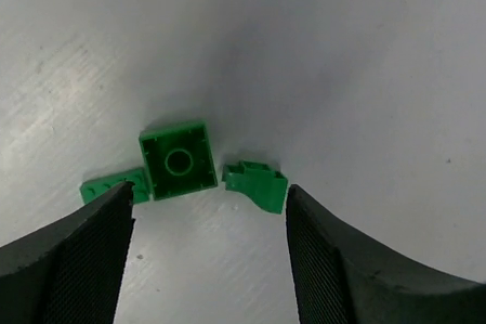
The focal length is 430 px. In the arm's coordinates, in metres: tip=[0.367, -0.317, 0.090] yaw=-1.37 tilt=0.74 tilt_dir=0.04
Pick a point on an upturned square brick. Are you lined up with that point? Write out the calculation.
Upturned square brick: pixel (174, 162)
Spot straight below the gripper: (197, 158)
Offset right in the picture ≈ -0.012 m
Offset up in the picture ≈ -0.002 m
Picture right, in the arm's axes = (cos(yaw), sin(yaw)) = (cos(-1.37), sin(-1.37)) = (0.199, -0.980)
Picture up, in the arm's axes = (-sin(yaw), cos(yaw)) = (0.980, 0.199)
Move = offset right × picture right + offset up × picture up = -0.012 × (0.199, -0.980) + (-0.002) × (0.980, 0.199) = (-0.004, 0.011) m
New position = tip + move = (0.367, -0.317) + (-0.004, 0.011) = (0.363, -0.306) m
Length of the move = √((-0.004)² + 0.011²) = 0.012 m
Lined up (within 0.02 m)? 0.012 < 0.02, so yes
